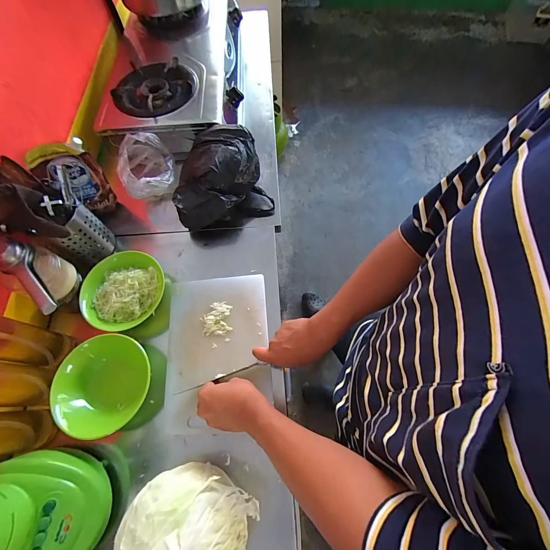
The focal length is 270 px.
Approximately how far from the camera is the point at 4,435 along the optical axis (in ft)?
1.395

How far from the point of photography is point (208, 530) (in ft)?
1.205

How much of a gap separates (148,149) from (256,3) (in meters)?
1.036

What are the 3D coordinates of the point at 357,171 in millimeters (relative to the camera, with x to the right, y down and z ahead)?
(510, -642, 1699)

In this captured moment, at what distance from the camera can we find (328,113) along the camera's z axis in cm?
191.7

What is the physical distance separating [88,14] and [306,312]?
134.1cm

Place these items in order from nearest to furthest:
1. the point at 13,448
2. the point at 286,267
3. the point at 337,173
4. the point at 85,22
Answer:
the point at 13,448
the point at 85,22
the point at 286,267
the point at 337,173

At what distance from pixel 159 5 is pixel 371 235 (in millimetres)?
1306

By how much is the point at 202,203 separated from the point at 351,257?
109.6 cm

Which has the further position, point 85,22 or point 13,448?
point 85,22

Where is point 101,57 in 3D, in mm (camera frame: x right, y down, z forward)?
(-489, -613, 770)

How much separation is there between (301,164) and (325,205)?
13.31 inches

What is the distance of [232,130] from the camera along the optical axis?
0.651 meters

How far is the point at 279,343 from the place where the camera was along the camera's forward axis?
0.489m

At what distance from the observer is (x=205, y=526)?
37.0 cm

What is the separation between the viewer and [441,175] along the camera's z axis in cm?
170.7

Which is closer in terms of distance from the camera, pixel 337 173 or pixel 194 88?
pixel 194 88

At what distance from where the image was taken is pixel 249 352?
0.555 meters

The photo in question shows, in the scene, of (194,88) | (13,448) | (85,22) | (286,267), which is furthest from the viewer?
(286,267)

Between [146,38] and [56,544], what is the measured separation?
1.192 metres

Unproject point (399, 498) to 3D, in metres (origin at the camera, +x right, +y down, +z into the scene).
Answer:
(0.111, 0.199, 0.244)

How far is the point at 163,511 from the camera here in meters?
0.380

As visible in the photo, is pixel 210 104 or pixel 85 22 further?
pixel 85 22
